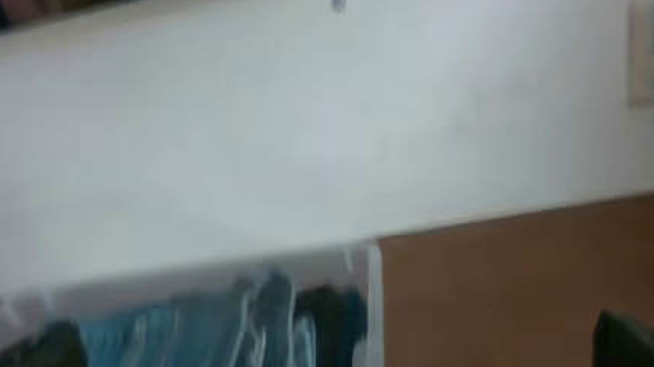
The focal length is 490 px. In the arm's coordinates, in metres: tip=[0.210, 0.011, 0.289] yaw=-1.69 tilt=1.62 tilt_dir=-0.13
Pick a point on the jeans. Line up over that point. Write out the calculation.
Jeans: at (202, 366)
Going straight down, the gripper lands: below the image
Gap right in the image ≈ -0.126 m
Gap up in the image ≈ 0.203 m
Image right, in the arm's axes = (cos(yaw), sin(yaw)) = (cos(-1.69), sin(-1.69)) = (-0.119, -0.993)
Image up, in the arm's axes = (-sin(yaw), cos(yaw)) = (0.993, -0.119)
Move = gap right · image right + gap up · image up = -0.126 · (-0.119, -0.993) + 0.203 · (0.993, -0.119) = (0.217, 0.101) m
New position = tip + move = (0.210, 0.011) + (0.217, 0.101) = (0.427, 0.112) m
Length of the move = √(0.217² + 0.101²) = 0.239 m
Lined up before the move (within 0.02 m)? 0.239 ≥ 0.02, so no
